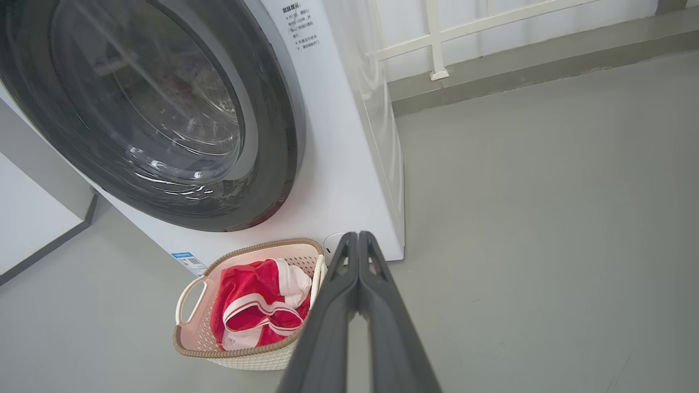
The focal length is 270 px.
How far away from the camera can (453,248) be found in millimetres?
528

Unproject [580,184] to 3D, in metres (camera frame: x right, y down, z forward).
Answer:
(0.473, -0.024, 0.537)

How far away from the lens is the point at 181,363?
54.0 cm

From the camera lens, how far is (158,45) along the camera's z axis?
33.1 centimetres

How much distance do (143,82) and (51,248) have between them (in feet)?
4.840

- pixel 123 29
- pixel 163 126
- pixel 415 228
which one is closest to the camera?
pixel 123 29

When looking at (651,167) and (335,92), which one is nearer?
(335,92)

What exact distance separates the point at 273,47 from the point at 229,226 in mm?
322

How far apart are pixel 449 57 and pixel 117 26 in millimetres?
1071

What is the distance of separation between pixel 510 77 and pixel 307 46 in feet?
2.867

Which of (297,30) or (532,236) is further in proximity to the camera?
(532,236)

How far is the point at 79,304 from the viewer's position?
82.1cm

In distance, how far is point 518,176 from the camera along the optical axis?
61.1 cm

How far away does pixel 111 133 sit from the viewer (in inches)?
17.15

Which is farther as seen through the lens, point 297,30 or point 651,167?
point 651,167

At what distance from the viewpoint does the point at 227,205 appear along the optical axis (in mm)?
450

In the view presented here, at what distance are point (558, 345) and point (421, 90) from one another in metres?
0.863

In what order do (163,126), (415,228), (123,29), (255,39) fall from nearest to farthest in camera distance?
(255,39) → (123,29) → (163,126) → (415,228)

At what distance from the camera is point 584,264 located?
16.47 inches

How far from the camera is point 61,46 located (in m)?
0.338

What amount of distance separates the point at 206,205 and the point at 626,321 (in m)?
0.655

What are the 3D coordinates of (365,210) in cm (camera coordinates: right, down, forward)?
(2.6, 2.6, 45.3)

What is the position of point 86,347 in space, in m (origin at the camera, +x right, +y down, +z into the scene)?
(-0.694, 0.400, 0.663)
